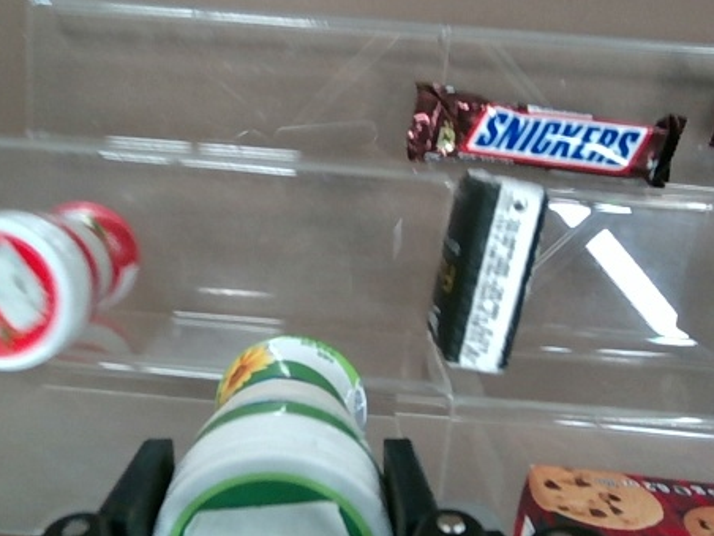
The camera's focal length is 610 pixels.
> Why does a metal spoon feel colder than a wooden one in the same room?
Metal conducts heat away from your hand faster than wood does.
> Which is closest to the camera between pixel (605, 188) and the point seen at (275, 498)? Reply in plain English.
It looks like the point seen at (275, 498) is nearer.
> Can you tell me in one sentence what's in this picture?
A gripper is near a white and green container, with a chocolate bar, a small dark package, a red and white container and a red package with cookies on it lying on clear plastic shelving.
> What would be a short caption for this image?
Snacks and containers on clear shelves
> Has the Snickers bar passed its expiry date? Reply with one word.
Unknown
